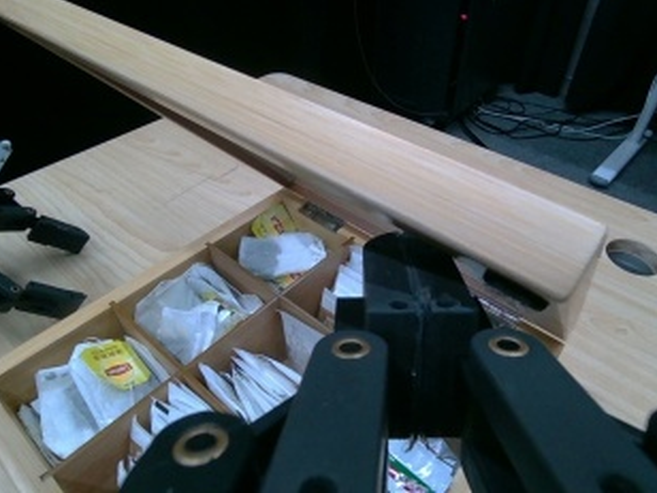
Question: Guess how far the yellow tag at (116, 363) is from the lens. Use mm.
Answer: Approximately 255 mm

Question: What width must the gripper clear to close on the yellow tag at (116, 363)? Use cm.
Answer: Approximately 2.2 cm

